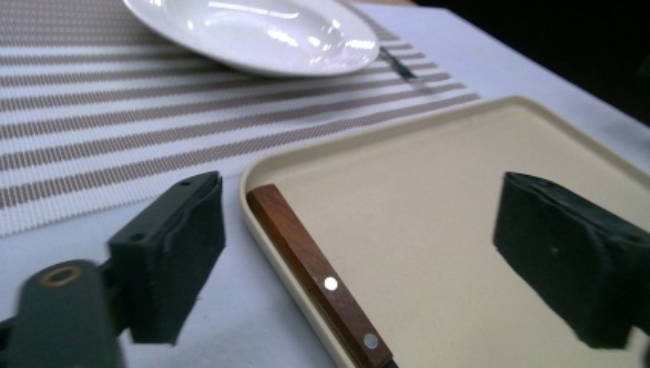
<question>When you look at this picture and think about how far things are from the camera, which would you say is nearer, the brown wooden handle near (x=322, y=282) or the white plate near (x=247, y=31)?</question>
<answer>the brown wooden handle</answer>
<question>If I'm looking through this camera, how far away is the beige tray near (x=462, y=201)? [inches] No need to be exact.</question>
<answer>9 inches</answer>
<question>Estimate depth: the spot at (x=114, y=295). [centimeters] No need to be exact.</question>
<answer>6 centimeters</answer>
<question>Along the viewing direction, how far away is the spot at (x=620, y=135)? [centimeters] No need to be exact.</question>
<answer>43 centimeters</answer>
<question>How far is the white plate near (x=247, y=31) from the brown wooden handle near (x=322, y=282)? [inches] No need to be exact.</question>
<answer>10 inches</answer>
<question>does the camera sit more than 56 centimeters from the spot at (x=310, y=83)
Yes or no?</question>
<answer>no</answer>
